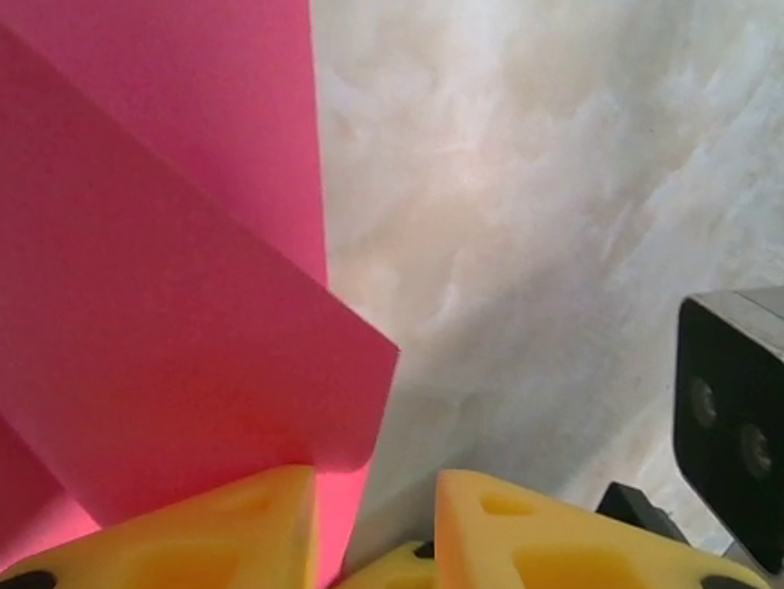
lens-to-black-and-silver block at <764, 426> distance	4.3 inches
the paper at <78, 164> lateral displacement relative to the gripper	left by 1.2 inches
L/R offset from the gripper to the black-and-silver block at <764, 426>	right by 2.3 inches
